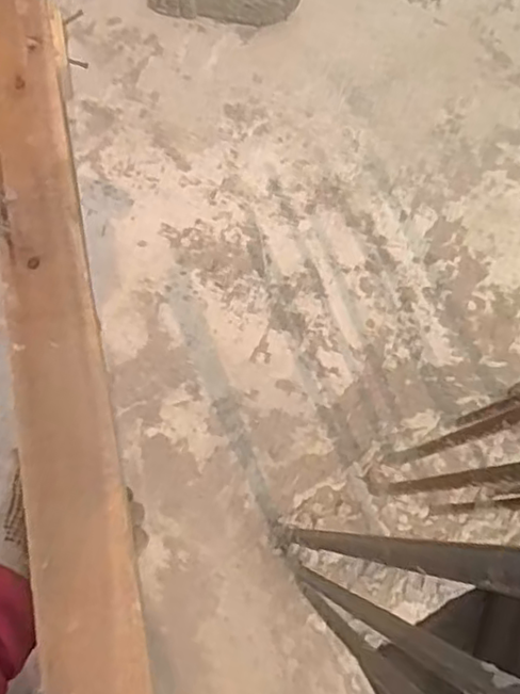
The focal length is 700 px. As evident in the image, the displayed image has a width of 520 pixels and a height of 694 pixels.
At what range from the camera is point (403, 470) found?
1.101m

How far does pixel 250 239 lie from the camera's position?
3.937 ft

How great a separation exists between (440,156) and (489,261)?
21.4 cm

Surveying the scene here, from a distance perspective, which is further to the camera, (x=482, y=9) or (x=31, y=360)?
(x=482, y=9)

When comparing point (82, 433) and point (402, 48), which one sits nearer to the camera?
point (82, 433)

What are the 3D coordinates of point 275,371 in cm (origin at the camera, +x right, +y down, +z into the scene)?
(2.5, 3.8, 113.9)

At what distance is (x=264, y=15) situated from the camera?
126.8 centimetres

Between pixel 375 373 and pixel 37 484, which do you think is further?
pixel 375 373

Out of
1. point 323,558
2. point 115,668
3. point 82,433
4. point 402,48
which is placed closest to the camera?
point 115,668

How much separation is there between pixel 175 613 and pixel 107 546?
2.079 ft

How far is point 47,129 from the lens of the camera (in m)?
0.630

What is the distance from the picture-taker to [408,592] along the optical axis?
106.5cm

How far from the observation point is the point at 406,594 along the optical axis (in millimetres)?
1063

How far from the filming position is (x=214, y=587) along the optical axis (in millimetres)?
1049

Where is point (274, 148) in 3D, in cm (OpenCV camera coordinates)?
(2.6, -35.4, 124.3)

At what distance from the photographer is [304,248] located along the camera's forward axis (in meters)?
1.203

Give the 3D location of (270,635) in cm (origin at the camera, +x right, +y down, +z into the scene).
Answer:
(1.5, 42.2, 104.2)

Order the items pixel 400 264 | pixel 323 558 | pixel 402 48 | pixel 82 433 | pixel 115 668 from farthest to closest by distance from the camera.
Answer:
pixel 402 48, pixel 400 264, pixel 323 558, pixel 82 433, pixel 115 668

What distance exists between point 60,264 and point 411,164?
2.831 feet

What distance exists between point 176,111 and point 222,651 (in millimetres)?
897

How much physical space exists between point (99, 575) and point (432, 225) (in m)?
0.951

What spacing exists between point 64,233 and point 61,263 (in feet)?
0.101

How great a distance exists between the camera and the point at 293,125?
1.261 metres
